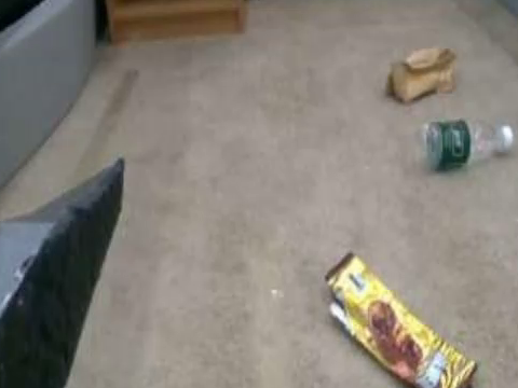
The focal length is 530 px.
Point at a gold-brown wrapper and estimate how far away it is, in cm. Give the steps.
Position in the image: (401, 343)
Edge pixels: (374, 358), (413, 314)
Apparent size = √((413 - 374)² + (358 - 314)²) = 59 px
Actual size ≈ 7.1 cm
Depth = focal length · actual size / apparent size = 530 · 7.1 / 59 = 63.8 cm
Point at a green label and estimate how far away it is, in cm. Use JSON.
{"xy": [463, 140], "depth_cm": 89.6}
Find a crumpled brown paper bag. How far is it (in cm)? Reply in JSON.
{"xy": [421, 72], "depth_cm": 115.6}
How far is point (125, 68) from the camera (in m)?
1.40
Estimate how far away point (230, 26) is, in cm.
157.3
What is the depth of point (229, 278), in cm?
74.1
